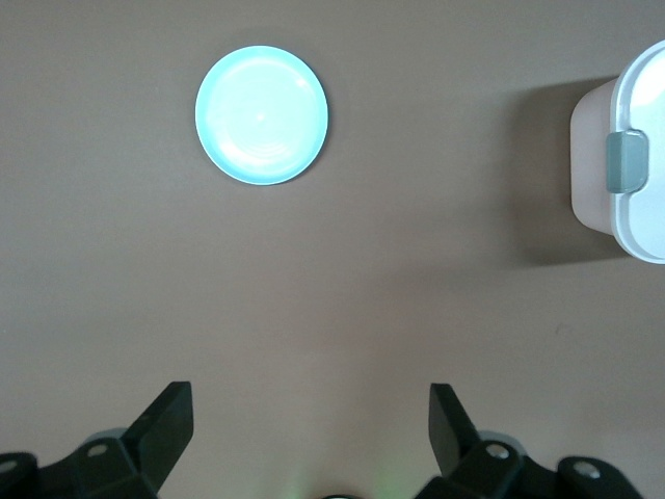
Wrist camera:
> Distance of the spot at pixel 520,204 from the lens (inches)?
23.1in
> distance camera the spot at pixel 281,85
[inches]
22.0in
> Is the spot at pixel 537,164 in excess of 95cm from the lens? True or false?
False
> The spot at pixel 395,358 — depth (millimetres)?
636mm
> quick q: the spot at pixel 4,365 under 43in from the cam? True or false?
True
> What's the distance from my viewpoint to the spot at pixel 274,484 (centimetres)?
68.3cm
